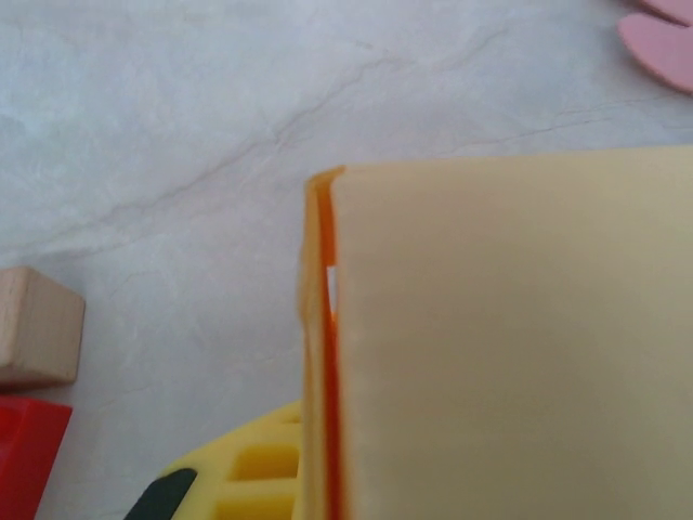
Input: So how far away from us is the surface at (51, 160) in this picture in centimetres? Use a full sentence.
Output: The distance between the lens and the surface at (51, 160) is 18.1 cm.
Input: Could you estimate how far the surface at (460, 87) is from the camera in centimetres? Tell me briefly.
Output: The depth of the surface at (460, 87) is 18.6 cm.
Input: What depth does the camera see the surface at (496, 42) at in centimetres? Tell me briefly.
Output: The camera depth at the surface at (496, 42) is 19.7 cm.
Input: Which of the surface at (168, 325) or the surface at (275, 117) is the shorter distance from the camera? Use a full sentence.
Output: Looking at the surface at (168, 325) and the surface at (275, 117), the camera sits closer to the surface at (168, 325).
Input: Answer this for the image: the surface at (488, 26) closer to the camera than the surface at (325, 166)? Write 1 for yes and 0 for no.
Output: 0
Input: Give me the direct distance from the surface at (275, 117) to the surface at (51, 160). (in centimetres) Use a full sentence.
Output: A string stretched from the surface at (275, 117) to the surface at (51, 160) would measure 9.8 cm.
